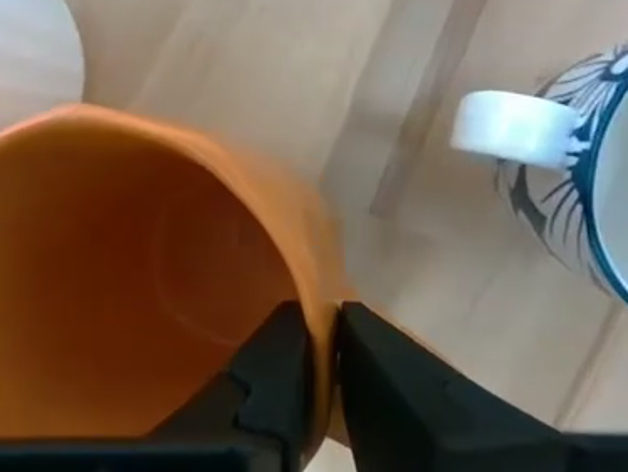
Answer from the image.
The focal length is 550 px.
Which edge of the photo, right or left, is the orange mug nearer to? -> Left.
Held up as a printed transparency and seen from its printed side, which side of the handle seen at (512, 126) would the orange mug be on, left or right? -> Left.
